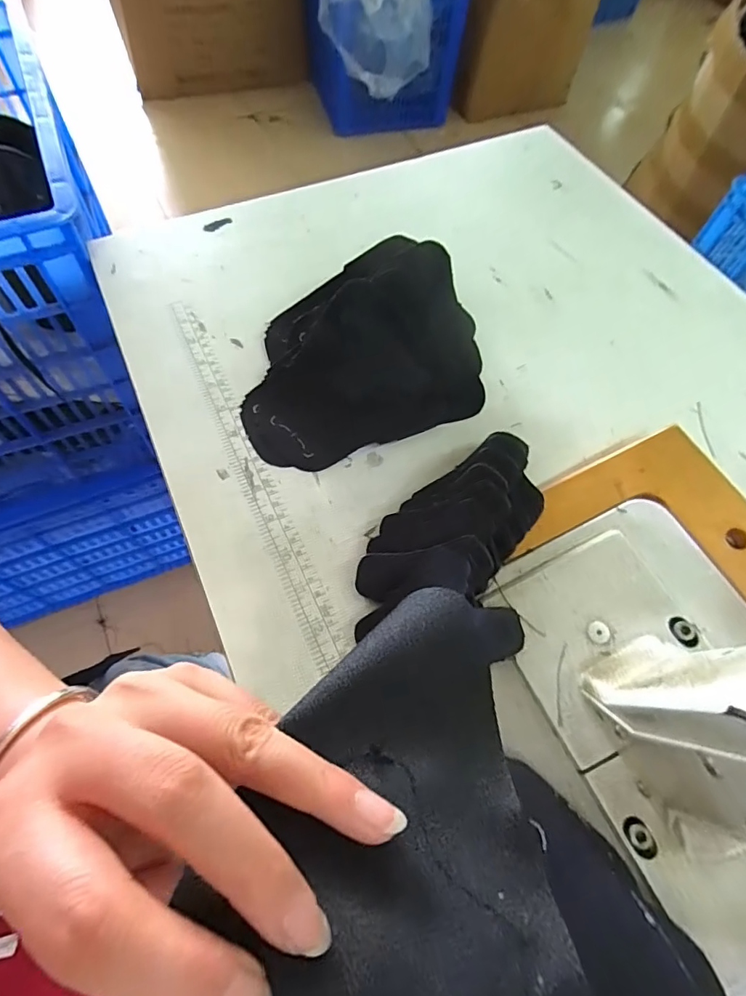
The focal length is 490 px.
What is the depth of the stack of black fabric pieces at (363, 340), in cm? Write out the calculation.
Endpoints: (240, 409), (475, 324)
True size ≈ 19.2 cm
Apparent size = √((475 − 240)² + (409 − 324)²) = 250 px
Depth = focal length × true size / apparent size = 490 × 19.2 / 250 = 37.6 cm
